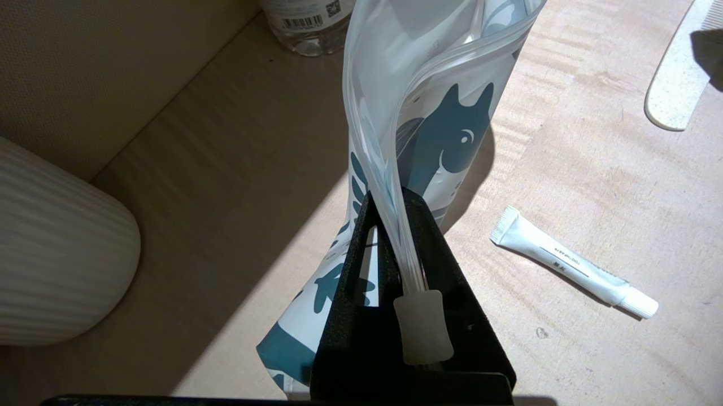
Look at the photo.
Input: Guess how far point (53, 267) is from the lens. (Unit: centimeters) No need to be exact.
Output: 16
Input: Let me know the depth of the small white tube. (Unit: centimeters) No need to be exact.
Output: 17
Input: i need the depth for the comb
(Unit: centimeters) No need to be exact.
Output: 20
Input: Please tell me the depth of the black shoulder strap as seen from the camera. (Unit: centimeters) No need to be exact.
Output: Not in frame.
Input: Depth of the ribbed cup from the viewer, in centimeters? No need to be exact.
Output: 16
